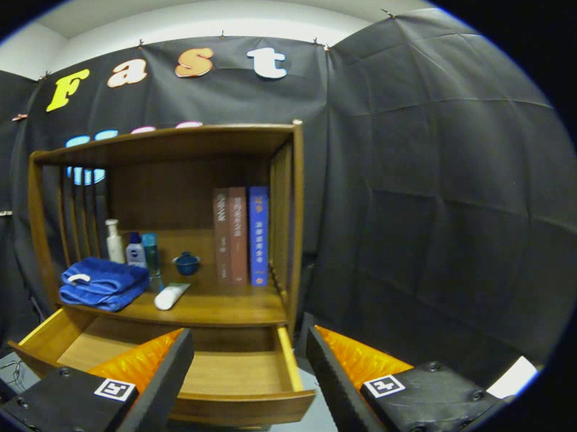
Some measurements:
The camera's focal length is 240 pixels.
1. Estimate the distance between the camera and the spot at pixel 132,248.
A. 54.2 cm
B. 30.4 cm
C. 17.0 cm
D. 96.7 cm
A
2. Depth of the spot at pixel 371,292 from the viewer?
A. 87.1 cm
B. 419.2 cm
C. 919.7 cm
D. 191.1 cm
A
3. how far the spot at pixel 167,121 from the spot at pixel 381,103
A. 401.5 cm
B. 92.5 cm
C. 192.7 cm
B
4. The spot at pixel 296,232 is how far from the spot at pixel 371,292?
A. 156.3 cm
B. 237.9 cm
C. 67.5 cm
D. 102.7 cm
C
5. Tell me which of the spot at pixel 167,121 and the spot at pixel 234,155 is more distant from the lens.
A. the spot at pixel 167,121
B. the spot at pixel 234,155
A
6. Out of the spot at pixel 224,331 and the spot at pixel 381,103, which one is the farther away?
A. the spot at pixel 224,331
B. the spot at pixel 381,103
B
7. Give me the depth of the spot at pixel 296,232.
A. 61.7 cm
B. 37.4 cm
B
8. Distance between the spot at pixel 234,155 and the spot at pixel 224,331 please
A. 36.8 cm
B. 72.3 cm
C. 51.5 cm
C
